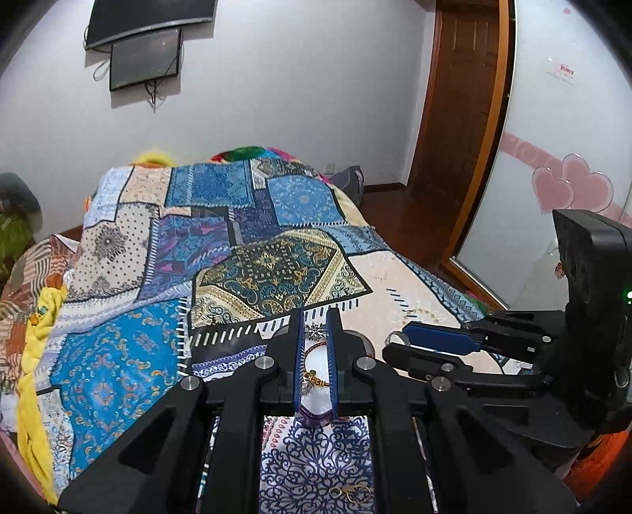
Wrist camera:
<question>Give me the range from the camera to the wooden door seen at (458, 118).
[1] 81.9cm
[2] 141.5cm
[3] 47.4cm
[4] 244.5cm</question>
<answer>2</answer>
<question>Of the patchwork bedspread seen at (245, 253) and the purple heart-shaped jewelry box seen at (313, 416), which one is farther from the camera?
[1] the purple heart-shaped jewelry box
[2] the patchwork bedspread</question>
<answer>2</answer>
<question>distance from camera to point (272, 262)?
[1] 33.5cm
[2] 113.5cm
[3] 61.6cm
[4] 18.2cm</question>
<answer>1</answer>
<question>How far off is the patchwork bedspread seen at (245, 253) from the wooden door seen at (458, 118)?
[1] 67.0cm
[2] 113.2cm
[3] 191.5cm</question>
<answer>3</answer>
<question>Check: point (390, 338) nearer than 40cm to camera?
[1] No
[2] Yes</question>
<answer>2</answer>
<question>Is it the case that point (117, 231) is closer to the camera than point (379, 315)?
[1] No
[2] Yes</question>
<answer>1</answer>
<question>Which one's nearer, point (144, 90) or point (117, 202)?
[1] point (144, 90)
[2] point (117, 202)</question>
<answer>2</answer>
